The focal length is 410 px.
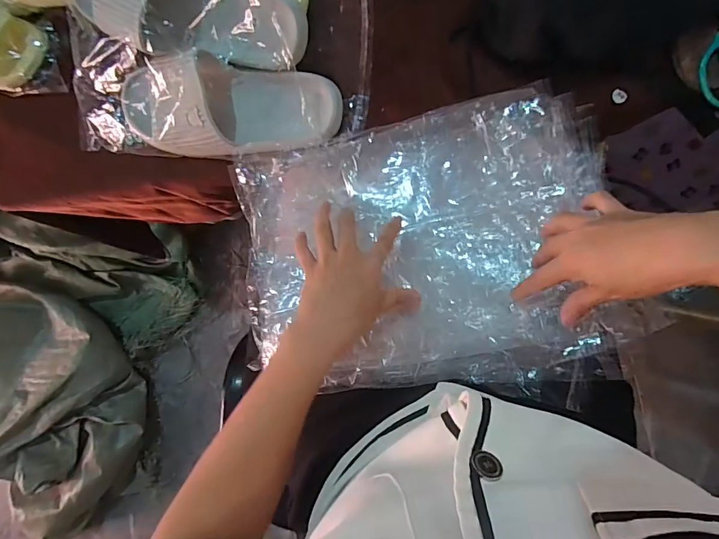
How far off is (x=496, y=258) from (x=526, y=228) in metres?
0.048

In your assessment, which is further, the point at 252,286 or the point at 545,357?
the point at 252,286

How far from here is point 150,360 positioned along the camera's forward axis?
3.655 feet

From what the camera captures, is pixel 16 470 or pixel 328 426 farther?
pixel 16 470

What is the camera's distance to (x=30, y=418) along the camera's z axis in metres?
1.020

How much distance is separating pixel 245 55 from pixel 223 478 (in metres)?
0.443

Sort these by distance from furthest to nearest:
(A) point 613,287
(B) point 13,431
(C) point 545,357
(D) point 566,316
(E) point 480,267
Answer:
(B) point 13,431
(E) point 480,267
(C) point 545,357
(D) point 566,316
(A) point 613,287

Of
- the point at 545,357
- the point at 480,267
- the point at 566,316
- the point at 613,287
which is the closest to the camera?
the point at 613,287

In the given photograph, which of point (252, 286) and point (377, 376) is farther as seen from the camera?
point (252, 286)

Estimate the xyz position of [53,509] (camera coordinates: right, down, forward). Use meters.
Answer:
(-0.768, 0.603, 1.038)

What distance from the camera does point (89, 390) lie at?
103.9 centimetres

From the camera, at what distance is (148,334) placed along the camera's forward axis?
3.589 feet

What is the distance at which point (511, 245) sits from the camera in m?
0.474

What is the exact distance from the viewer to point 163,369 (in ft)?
3.673

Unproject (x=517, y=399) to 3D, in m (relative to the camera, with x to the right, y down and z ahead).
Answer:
(0.159, 0.130, 0.414)

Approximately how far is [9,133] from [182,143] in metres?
0.283

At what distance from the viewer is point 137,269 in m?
1.067

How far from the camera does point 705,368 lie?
99.6 cm

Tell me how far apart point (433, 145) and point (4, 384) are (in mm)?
1227

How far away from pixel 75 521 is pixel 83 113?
1067mm

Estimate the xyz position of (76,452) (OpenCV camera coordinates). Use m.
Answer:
(-0.714, 0.461, 1.040)

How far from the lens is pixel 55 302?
1.038 m

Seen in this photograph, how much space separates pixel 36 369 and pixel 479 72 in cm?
120.9
